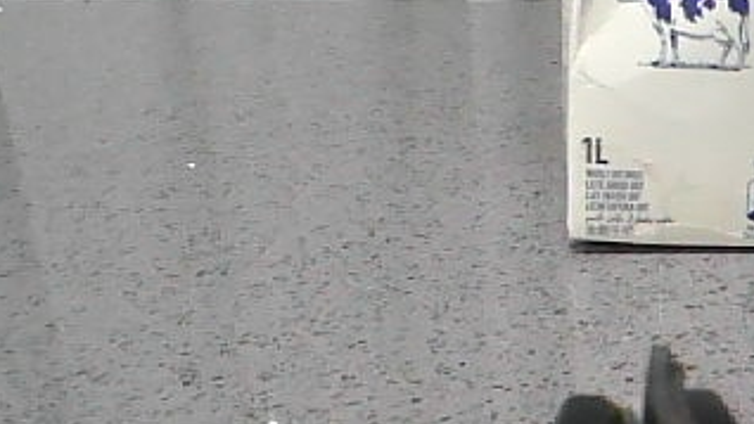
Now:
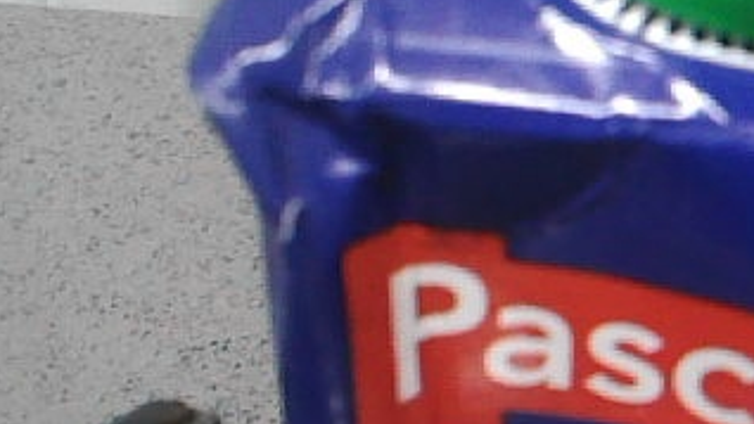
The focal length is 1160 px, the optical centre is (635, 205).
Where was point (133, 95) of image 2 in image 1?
[341, 25]
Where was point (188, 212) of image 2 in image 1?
[392, 57]
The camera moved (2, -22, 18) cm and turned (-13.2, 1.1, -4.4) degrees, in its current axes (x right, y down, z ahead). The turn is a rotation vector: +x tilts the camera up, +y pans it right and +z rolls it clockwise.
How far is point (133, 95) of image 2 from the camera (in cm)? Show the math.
Match in image 1: (341, 25)
Lens distortion: small
Without the rotation = (341, 25) rotated by (13.2, -1.1, 4.4) degrees = (323, -291)
Parallax in y = -291 − 95 = -386 px
Pixels from centre = -291 − 205 = -496 px
Depth = (focal length × move down − pixels from centre × move ahead) ÷ parallax = (1160 × (-22) − (-496) × 18) ÷ (-386) = (-25520 − (-8928)) ÷ (-386) = -16592 ÷ (-386) = 43.0 cm
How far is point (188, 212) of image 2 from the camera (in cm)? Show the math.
Match in image 1: (392, 57)
Lens distortion: small
Without the rotation = (392, 57) rotated by (13.2, -1.1, 4.4) degrees = (377, -250)
Parallax in y = -250 − 212 = -462 px
Pixels from centre = -250 − 205 = -455 px
Depth = (focal length × move down − pixels from centre × move ahead) ÷ parallax = (1160 × (-22) − (-455) × 18) ÷ (-462) = (-25520 − (-8190)) ÷ (-462) = -17330 ÷ (-462) = 37.5 cm
